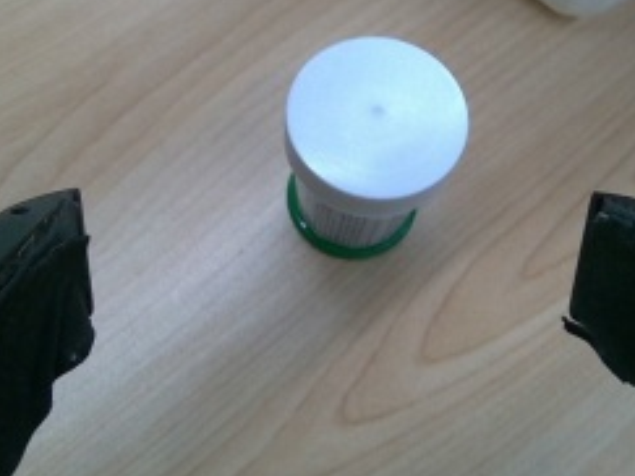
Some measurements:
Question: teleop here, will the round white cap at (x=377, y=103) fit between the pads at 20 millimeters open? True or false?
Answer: false

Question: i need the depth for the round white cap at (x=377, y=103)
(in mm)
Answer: 126 millimeters

